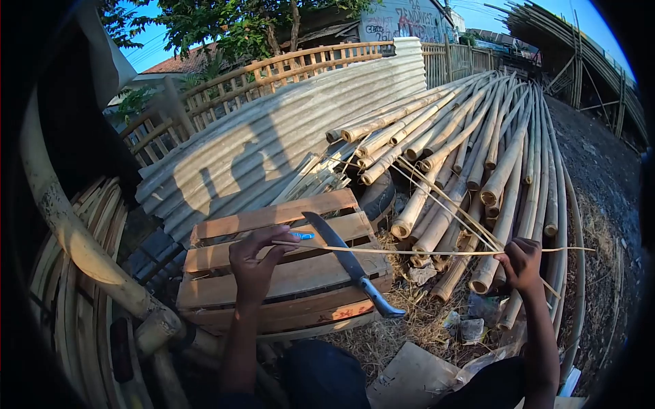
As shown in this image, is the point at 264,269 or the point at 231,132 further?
the point at 231,132

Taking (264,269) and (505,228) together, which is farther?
(505,228)

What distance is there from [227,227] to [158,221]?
77.8 cm

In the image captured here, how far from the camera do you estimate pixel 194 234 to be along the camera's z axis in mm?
601

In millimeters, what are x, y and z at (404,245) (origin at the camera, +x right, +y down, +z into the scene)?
(302, 195, 863)

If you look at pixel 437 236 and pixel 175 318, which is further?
pixel 437 236

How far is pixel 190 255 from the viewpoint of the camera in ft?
1.726

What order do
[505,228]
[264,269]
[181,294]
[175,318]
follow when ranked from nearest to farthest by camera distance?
[264,269]
[175,318]
[181,294]
[505,228]

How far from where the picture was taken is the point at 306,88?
3.505 ft

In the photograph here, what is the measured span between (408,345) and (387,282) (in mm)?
389

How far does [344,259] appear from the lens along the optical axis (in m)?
0.487

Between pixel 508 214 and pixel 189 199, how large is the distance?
1.476 meters

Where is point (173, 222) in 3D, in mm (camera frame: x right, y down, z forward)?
(-827, 110, 831)

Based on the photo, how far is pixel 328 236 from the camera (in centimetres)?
54.7

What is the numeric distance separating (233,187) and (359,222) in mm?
763

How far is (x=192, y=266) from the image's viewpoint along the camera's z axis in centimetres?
50.2

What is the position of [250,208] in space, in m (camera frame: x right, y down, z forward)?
(-0.470, 0.040, 1.104)

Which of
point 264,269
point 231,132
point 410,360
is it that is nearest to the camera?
point 264,269

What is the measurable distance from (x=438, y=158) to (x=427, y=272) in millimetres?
500

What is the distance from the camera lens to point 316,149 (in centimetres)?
124.6

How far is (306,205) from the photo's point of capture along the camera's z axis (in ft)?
2.168

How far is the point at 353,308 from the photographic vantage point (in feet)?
1.790

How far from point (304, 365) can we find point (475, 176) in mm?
957
